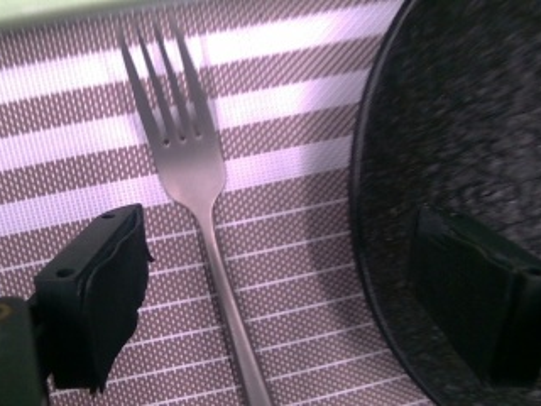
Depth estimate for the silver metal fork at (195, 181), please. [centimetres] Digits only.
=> 13.3
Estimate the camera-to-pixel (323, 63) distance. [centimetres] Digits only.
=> 13.8
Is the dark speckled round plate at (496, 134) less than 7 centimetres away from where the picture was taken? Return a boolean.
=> false
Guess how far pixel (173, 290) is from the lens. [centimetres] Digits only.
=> 13.8
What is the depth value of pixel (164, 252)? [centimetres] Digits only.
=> 13.6
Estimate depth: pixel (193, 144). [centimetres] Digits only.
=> 13.1
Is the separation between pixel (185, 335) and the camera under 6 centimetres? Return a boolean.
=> false
